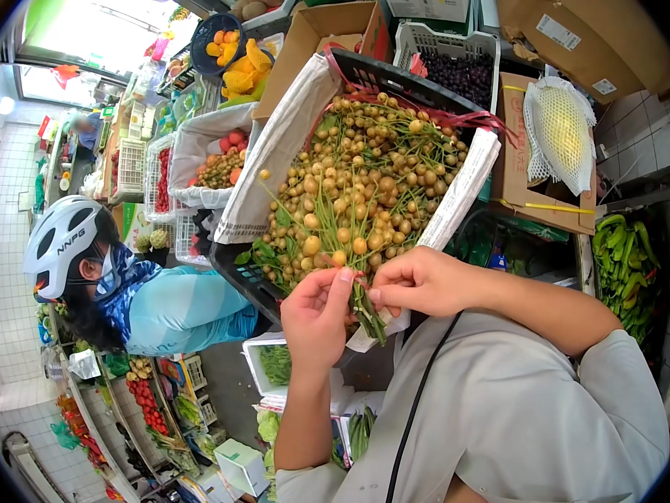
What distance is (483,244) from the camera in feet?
3.42

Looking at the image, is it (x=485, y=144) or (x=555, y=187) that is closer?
(x=485, y=144)

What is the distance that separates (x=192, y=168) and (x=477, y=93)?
123.9 centimetres

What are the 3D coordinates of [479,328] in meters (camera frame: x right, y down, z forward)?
(0.193, 0.103, 0.293)

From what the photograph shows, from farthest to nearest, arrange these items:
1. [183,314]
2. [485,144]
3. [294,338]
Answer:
[183,314], [485,144], [294,338]

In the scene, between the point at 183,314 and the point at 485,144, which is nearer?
the point at 485,144

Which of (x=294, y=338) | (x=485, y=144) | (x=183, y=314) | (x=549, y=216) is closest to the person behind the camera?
(x=294, y=338)

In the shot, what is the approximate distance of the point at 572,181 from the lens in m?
0.47

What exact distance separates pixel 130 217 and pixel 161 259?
1705 millimetres

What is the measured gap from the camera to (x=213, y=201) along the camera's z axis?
2.711 ft

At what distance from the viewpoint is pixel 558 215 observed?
0.55m

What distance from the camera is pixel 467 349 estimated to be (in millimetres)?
271

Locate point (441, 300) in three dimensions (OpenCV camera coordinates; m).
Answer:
(0.116, 0.053, 0.260)

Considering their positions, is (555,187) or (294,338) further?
(555,187)

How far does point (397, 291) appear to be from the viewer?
0.909ft

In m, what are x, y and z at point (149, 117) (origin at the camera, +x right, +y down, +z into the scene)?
(-2.039, -1.488, 2.001)

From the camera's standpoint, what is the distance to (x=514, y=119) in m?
0.59

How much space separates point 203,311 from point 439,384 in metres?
0.48

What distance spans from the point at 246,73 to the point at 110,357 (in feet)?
9.60

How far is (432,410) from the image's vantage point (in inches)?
8.93

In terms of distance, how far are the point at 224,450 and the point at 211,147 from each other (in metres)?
2.79

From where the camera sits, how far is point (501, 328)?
276mm

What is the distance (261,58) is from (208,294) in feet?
3.15
